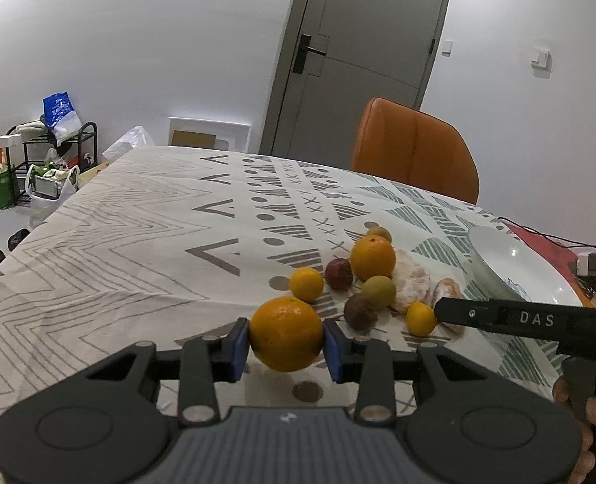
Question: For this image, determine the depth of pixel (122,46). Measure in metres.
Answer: 1.186 m

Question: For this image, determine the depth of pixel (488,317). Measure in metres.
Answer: 0.155 m

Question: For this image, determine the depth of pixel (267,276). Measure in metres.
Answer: 0.234 m

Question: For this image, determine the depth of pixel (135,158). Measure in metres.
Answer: 0.391 m

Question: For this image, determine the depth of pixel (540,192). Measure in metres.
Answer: 0.844 m

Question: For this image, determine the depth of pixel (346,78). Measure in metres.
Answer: 1.515 m

